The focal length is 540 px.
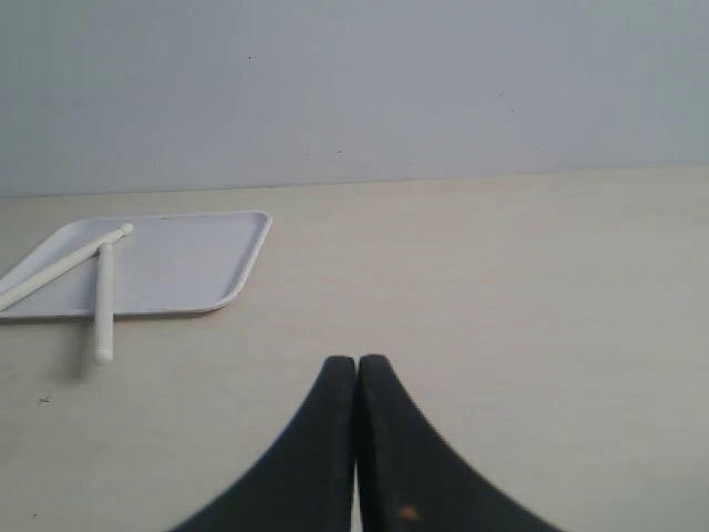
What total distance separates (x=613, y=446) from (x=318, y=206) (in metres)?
0.424

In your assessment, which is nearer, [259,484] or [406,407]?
[259,484]

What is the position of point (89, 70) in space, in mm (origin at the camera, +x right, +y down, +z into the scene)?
(-330, -218, 689)

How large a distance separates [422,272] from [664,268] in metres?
0.208

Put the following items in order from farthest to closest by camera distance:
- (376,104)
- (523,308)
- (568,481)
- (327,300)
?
(376,104)
(327,300)
(523,308)
(568,481)

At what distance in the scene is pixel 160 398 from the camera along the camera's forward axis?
40.6 cm

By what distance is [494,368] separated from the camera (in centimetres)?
39.6

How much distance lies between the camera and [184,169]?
0.745 meters

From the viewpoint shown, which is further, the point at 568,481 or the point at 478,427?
the point at 478,427

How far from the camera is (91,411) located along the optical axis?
0.402 meters

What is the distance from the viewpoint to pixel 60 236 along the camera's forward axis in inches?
25.94

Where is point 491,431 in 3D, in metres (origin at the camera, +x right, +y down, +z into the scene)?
(0.088, 0.119, 0.348)

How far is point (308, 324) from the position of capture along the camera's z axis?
464mm

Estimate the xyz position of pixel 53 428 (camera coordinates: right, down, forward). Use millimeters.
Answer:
(-212, 130, 391)

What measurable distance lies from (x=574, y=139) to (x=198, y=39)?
462 mm

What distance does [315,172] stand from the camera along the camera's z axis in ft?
2.369

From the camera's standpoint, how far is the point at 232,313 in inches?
19.28

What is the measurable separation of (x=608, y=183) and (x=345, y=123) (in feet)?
1.051

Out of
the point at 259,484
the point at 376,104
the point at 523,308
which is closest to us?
the point at 259,484

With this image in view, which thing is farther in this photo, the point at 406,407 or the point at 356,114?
the point at 356,114

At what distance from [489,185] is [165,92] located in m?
0.420

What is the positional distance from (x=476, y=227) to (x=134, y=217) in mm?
418

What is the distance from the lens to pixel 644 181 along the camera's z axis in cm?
63.3
